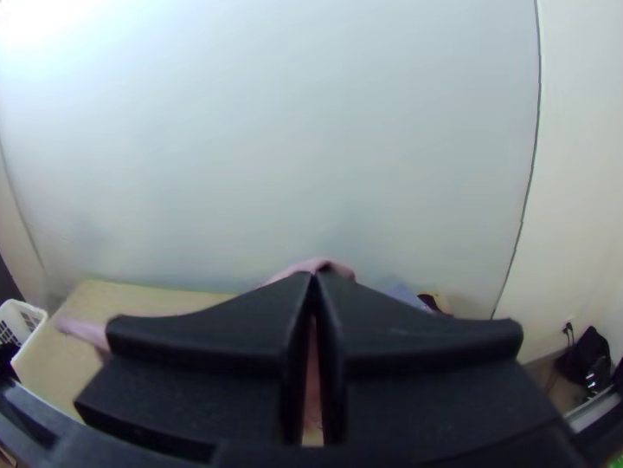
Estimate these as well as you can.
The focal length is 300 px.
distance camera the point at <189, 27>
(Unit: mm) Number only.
517
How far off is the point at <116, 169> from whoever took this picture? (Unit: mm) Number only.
695
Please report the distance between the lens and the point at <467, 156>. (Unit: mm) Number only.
640
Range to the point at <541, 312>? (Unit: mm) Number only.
917
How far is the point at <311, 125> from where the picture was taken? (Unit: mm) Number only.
626
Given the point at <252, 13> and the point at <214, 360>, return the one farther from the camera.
point at <252, 13>
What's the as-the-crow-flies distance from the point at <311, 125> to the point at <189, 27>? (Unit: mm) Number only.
377
